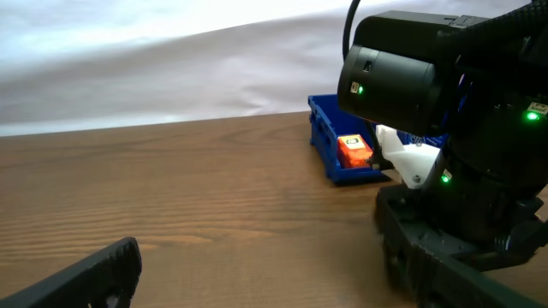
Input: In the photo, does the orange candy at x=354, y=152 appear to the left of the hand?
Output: no
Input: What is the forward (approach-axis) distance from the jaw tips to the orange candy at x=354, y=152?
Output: 0.285 m or so.
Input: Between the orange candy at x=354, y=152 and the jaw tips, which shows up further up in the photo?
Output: In the photo, the orange candy at x=354, y=152 appears further up.
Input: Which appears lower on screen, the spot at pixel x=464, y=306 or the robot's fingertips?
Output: The spot at pixel x=464, y=306 is lower in the image.
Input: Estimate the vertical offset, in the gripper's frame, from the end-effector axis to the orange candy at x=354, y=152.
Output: It's 0.097 m down in the gripper's frame.
